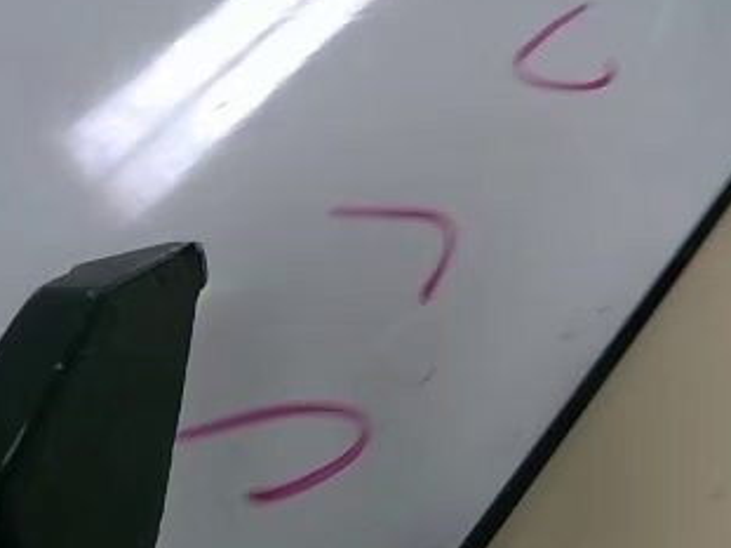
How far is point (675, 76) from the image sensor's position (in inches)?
8.90

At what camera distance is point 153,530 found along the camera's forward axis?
0.290ft

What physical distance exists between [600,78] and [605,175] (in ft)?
0.082

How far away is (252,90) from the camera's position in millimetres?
184

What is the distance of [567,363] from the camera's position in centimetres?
19.7

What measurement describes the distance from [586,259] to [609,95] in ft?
0.141

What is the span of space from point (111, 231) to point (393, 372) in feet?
0.194

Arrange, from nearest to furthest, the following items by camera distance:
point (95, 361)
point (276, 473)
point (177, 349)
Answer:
point (95, 361), point (177, 349), point (276, 473)

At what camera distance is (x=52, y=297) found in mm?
79

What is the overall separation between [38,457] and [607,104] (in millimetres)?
178

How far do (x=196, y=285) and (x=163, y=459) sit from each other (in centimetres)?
2.2

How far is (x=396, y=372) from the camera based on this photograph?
0.184m

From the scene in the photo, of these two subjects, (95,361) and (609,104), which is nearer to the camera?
(95,361)

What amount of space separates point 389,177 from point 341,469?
5.9cm

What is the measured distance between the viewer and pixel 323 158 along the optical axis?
18.7 centimetres

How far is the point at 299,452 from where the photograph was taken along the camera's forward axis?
174 millimetres

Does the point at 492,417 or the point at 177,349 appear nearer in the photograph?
the point at 177,349

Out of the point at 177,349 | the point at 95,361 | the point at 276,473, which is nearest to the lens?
the point at 95,361

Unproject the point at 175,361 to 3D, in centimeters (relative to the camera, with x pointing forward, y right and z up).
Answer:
(9.7, -1.9, -0.9)

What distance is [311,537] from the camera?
172 millimetres

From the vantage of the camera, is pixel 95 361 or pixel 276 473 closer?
pixel 95 361

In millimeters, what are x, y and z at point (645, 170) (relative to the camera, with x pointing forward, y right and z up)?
(216, 67, 25)

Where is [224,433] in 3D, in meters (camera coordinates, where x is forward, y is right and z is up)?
(0.169, -0.025, -0.028)
